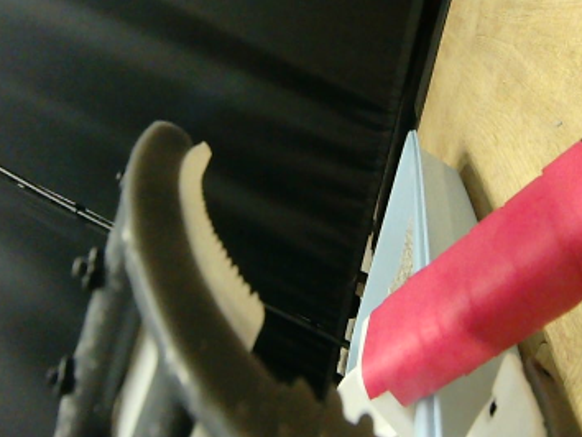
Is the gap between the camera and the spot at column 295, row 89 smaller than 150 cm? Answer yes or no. yes
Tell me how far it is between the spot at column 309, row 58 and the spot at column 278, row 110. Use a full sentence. The spot at column 309, row 58 and the spot at column 278, row 110 sit about 10.3 cm from each other.
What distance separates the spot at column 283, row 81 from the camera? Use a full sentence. The distance from the camera to the spot at column 283, row 81 is 78.1 cm.
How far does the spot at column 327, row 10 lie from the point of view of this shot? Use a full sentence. The camera is separated from the spot at column 327, row 10 by 72.4 cm.
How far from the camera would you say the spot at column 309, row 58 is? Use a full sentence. The distance between the lens and the spot at column 309, row 58 is 75.8 cm.
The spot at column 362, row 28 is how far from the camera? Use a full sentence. The camera's distance to the spot at column 362, row 28 comes out to 72.3 cm.
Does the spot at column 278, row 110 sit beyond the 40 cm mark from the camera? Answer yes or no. yes
